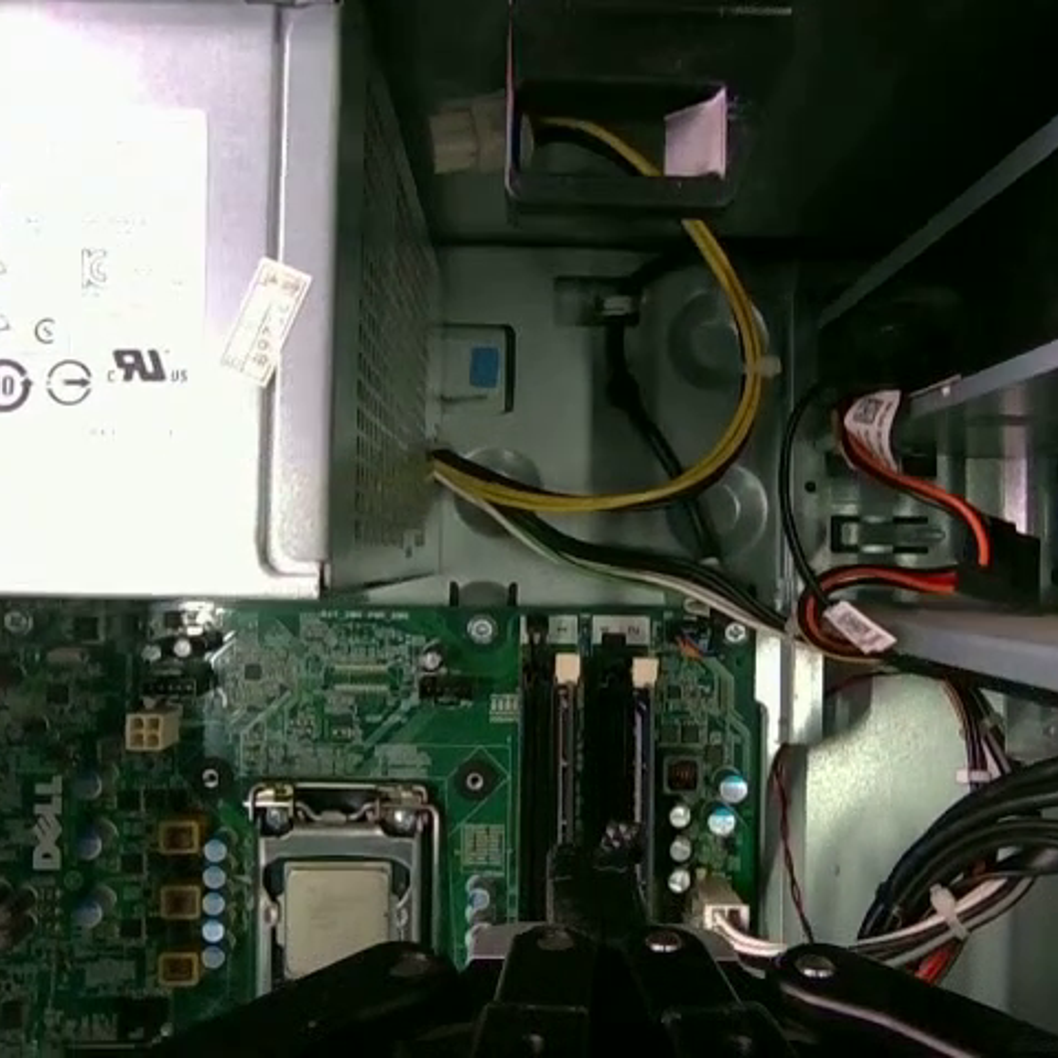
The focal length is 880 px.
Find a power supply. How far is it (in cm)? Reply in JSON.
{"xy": [58, 289], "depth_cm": 10.9}
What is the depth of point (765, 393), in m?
0.262
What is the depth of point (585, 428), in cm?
26.4
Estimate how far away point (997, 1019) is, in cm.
9.3
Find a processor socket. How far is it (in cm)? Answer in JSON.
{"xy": [340, 909], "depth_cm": 24.3}
